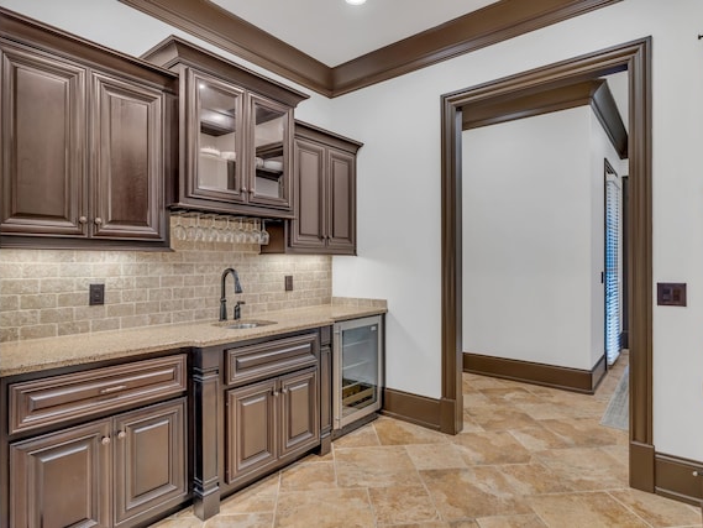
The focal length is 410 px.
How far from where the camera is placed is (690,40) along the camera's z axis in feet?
7.38

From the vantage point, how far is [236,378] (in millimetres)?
2321

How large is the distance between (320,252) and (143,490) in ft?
6.45

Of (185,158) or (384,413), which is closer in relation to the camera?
(185,158)

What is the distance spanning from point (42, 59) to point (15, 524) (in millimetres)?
1970

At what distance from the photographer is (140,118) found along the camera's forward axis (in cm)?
226

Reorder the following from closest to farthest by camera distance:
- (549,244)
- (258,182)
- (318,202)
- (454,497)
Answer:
(454,497), (258,182), (318,202), (549,244)

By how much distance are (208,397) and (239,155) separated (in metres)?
1.46

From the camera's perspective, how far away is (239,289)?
282cm

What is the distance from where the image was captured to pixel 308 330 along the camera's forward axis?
279 cm

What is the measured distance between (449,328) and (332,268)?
1.29 m

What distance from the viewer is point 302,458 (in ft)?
9.21

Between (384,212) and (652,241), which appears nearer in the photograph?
(652,241)

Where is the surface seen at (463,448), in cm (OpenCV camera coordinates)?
(81, 132, 295)

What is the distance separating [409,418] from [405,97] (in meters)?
2.68

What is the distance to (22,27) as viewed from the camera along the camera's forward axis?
1.83 metres

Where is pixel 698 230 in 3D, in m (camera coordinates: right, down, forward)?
(1.90, -0.18, 2.24)

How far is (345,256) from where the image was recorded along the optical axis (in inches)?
152

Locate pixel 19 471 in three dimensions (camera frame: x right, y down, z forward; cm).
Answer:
(-130, 81, 164)

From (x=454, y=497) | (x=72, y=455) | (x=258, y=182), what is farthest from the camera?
(x=258, y=182)

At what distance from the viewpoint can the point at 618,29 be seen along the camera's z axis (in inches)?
97.5

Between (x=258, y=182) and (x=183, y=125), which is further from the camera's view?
(x=258, y=182)

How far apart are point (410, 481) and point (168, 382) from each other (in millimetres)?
1534
